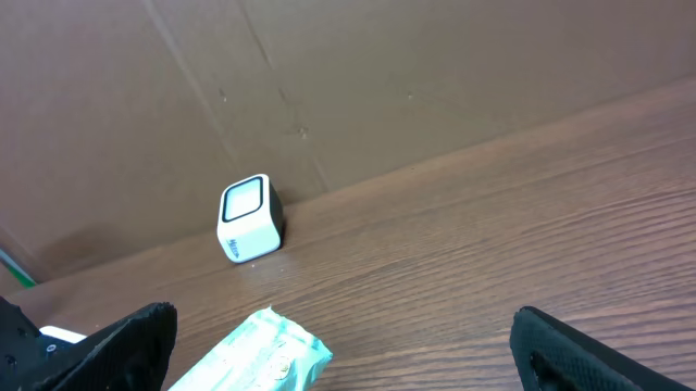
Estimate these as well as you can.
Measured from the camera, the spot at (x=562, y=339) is 7.3 cm away.
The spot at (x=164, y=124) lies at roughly 63.7 cm from the camera.
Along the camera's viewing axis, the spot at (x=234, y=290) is 48.7 cm out.
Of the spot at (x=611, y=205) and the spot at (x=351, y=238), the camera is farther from the spot at (x=351, y=238).
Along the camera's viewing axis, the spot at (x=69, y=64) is 60.6 cm out.
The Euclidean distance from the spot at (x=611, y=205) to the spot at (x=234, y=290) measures 45.8 cm.
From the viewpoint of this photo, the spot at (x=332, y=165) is 63.5 cm away.
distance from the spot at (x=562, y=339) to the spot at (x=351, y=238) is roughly 41.7 cm
